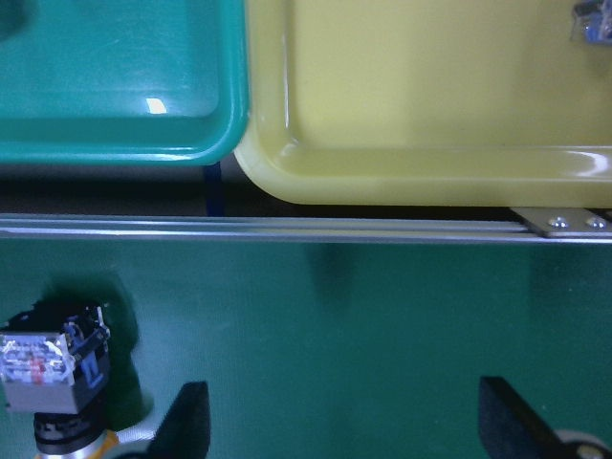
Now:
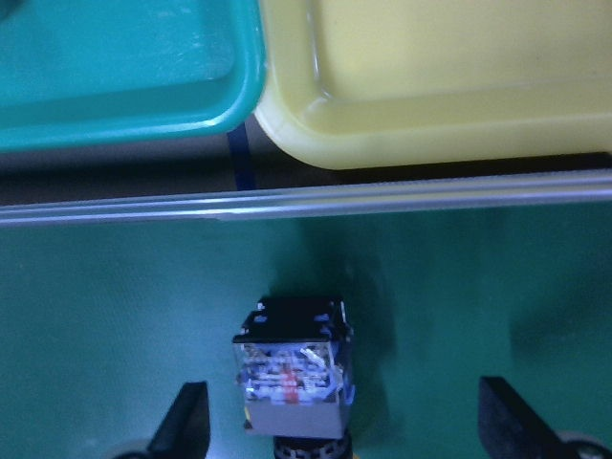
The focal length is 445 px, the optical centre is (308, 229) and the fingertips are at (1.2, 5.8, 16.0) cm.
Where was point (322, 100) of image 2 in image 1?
[292, 146]
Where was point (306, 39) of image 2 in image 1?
[281, 94]
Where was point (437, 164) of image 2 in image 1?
[379, 206]
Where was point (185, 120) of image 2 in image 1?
[168, 151]
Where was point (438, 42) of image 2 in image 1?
[386, 109]
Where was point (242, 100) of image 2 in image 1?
[225, 141]
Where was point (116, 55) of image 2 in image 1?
[108, 87]
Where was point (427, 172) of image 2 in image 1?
[371, 211]
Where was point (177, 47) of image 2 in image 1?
[166, 86]
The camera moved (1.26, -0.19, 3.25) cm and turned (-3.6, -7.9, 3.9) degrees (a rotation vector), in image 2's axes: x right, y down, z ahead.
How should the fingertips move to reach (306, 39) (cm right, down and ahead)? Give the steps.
Same point in image 1: (281, 94)
Lens distortion: small
With the camera's turn undone = (281, 94) rotated by (3.6, 7.9, -3.9) degrees = (332, 63)
Parallax in x = 332 - 306 = 26 px
Pixels from centre = 332 - 308 = 24 px
Depth = (focal length * move right - pixels from centre * move ahead) / parallax = (445 * 1.26 - 24 * 3.25) / 26 = (560.7 - 78) / 26 = 482.7 / 26 = 18.6 cm
Right of the camera = (x - centre x) * depth / focal length = (306 - 308) * 18.6 / 445 = -0.1 cm
Down from the camera = (y - centre y) * depth / focal length = (39 - 229) * 18.6 / 445 = -7.9 cm
From the fingertips = (right, down, depth) - fingertips = (-0.1, -7.9, 18.6) - (1.2, 5.8, 16.0) = (-1.3, -13.7, 2.6) cm
Between the fingers? no
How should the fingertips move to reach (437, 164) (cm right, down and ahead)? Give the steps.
Same point in image 1: (379, 206)
Lens distortion: small
With the camera's turn undone = (379, 206) rotated by (3.6, 7.9, -3.9) degrees = (442, 169)
Parallax in x = 442 - 437 = 5 px, too small to triangulate
Depth ≈ 17.9 cm
Right of the camera = (x - centre x) * depth / focal length = (437 - 308) * 17.9 / 445 = 5.2 cm
Down from the camera = (y - centre y) * depth / focal length = (164 - 229) * 17.9 / 445 = -2.6 cm
From the fingertips = (right, down, depth) - fingertips = (5.2, -2.6, 17.9) - (1.2, 5.8, 16.0) = (4.0, -8.4, 1.9) cm
Between the fingers? no
